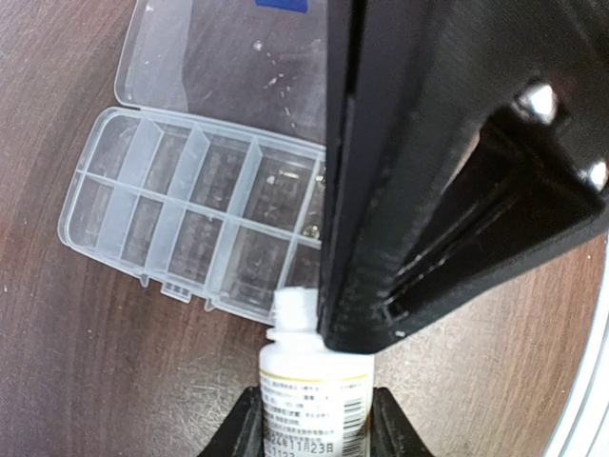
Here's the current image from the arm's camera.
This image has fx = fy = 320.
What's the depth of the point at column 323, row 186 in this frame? It's roughly 13.0 cm from the lens.
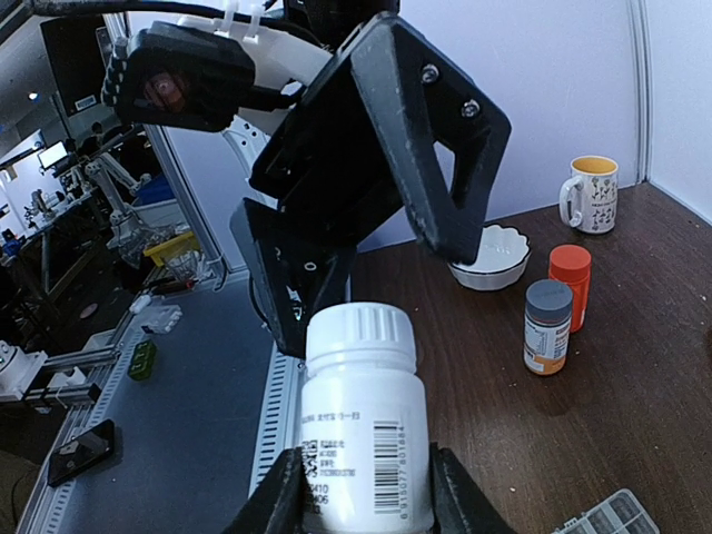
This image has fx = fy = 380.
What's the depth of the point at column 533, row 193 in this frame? It's roughly 75.4 cm from the lens.
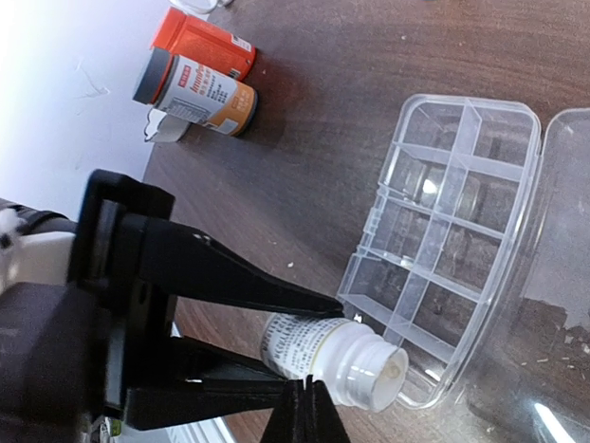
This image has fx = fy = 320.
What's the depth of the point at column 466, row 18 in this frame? It's roughly 13.5 cm from the lens.
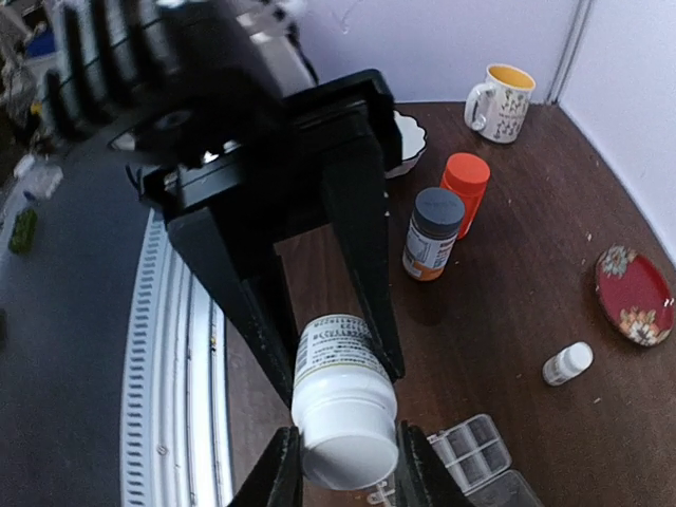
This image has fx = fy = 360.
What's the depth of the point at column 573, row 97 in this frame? It's roughly 65.7 cm from the lens.
